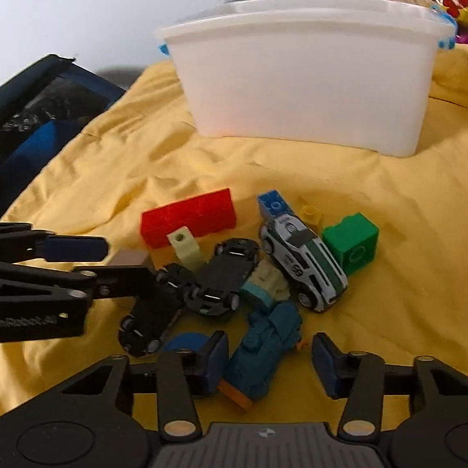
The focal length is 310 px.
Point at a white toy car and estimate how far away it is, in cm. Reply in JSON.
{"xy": [301, 262], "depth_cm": 16.7}
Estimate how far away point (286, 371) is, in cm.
15.7
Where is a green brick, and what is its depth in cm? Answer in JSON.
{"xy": [351, 242], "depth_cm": 17.3}
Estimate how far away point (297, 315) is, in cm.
16.5
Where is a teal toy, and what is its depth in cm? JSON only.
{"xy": [267, 353], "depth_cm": 15.3}
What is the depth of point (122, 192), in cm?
25.1
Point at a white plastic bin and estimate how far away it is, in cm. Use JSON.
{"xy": [311, 70], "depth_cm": 21.3}
